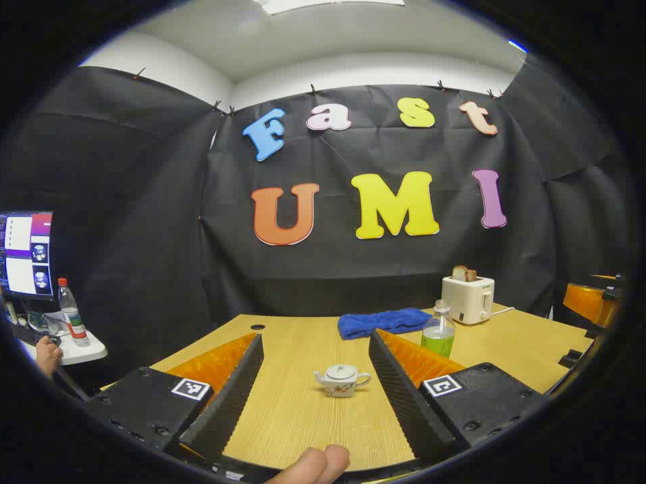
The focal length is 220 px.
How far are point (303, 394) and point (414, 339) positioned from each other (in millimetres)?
348

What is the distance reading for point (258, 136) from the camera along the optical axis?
0.940 metres

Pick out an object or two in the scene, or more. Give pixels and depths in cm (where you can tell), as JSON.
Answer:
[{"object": "blue cloth", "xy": [384, 323], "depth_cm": 59.1}, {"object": "white toaster", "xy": [468, 297], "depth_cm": 50.1}, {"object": "wooden table", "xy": [287, 416]}, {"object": "small white teapot", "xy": [341, 380], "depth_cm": 26.7}, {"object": "monitor", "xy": [23, 254]}, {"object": "clear water bottle", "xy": [438, 332]}]

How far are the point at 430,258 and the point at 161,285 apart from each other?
1.067m

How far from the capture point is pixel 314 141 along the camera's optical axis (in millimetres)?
884

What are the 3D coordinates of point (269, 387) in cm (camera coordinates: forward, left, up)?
(31.6, 9.9, -31.9)

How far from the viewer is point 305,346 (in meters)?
0.519

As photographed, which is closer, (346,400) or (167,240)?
(346,400)

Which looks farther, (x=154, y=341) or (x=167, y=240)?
(x=167, y=240)

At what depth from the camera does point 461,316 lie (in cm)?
51.6

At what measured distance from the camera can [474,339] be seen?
408mm

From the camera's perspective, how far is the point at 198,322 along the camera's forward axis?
2.604 feet

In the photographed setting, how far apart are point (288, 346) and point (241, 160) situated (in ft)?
3.064

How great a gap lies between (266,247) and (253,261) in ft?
0.290

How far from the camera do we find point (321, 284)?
79.4 centimetres

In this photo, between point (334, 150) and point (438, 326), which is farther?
point (334, 150)

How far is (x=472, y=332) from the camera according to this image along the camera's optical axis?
0.449m

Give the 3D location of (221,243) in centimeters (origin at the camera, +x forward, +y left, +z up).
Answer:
(86.5, 44.1, -0.3)
